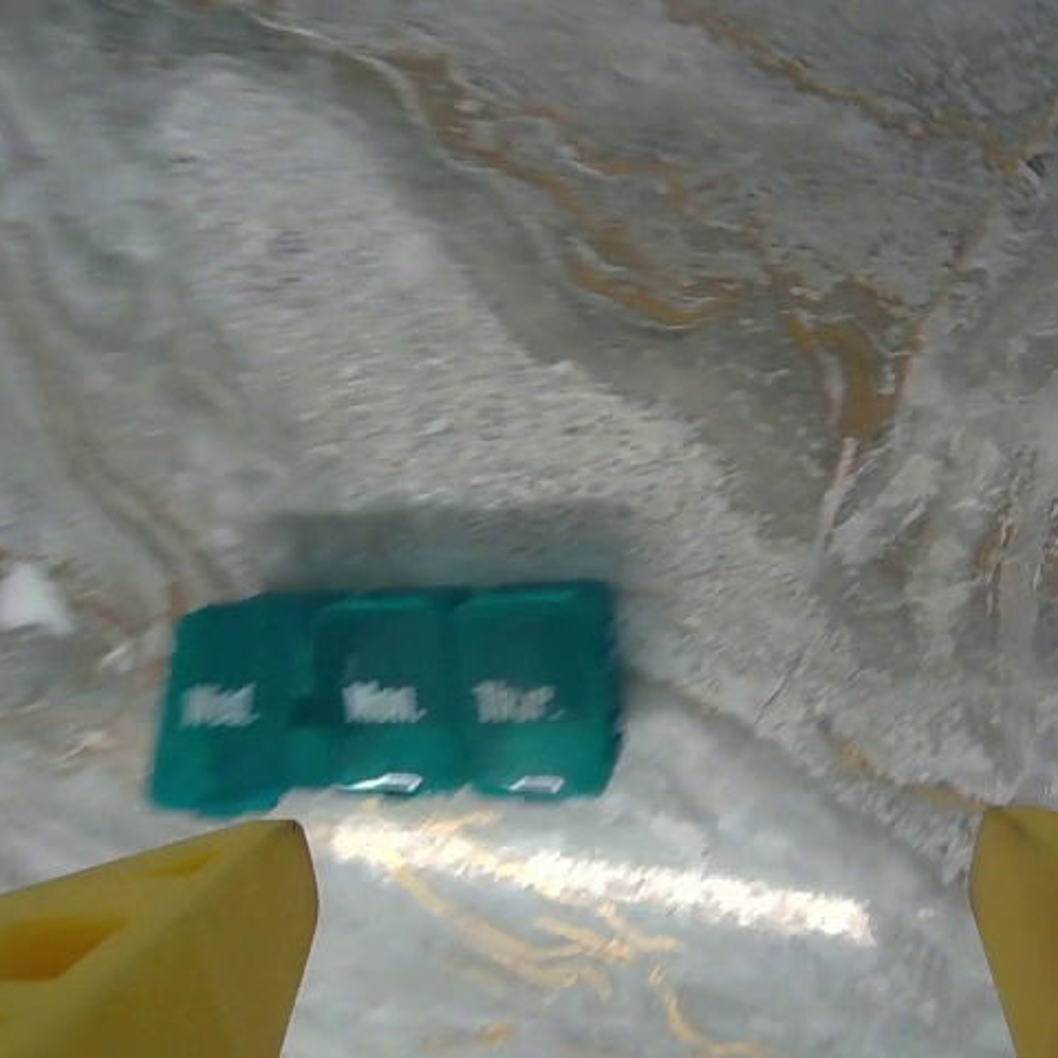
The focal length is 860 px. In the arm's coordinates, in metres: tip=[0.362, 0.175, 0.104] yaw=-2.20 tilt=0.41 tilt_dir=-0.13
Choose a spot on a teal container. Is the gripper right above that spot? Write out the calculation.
Teal container: at (534, 644)
Going straight down, the gripper lands at: (724, 667)
Gap right in the image ≈ -0.032 m
Gap up in the image ≈ 0.009 m
Image right, in the arm's axes = (cos(yaw), sin(yaw)) = (cos(-2.20), sin(-2.20)) = (-0.589, -0.808)
Image up, in the arm's axes = (-sin(yaw), cos(yaw)) = (0.808, -0.589)
Move = gap right × image right + gap up × image up = -0.032 × (-0.589, -0.808) + 0.009 × (0.808, -0.589) = (0.026, 0.021) m
Target = tip + move = (0.362, 0.175) + (0.026, 0.021) = (0.388, 0.196) m
Distance to move = √(0.026² + 0.021²) = 0.033 m
Lined up (within 0.02 m)? 0.033 ≥ 0.02, so no
